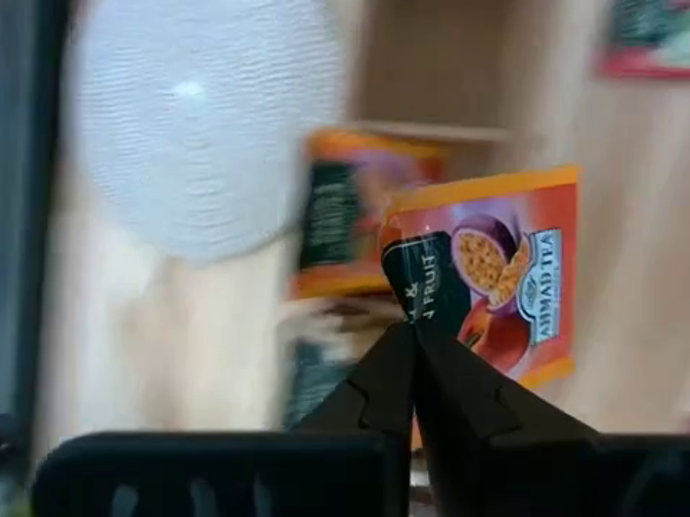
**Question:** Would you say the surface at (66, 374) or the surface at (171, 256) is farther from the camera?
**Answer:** The more distant is the surface at (66, 374).

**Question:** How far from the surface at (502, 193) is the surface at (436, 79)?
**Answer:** It comes to 12.7 centimetres.

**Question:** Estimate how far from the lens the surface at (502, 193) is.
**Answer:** That's 11.7 centimetres.

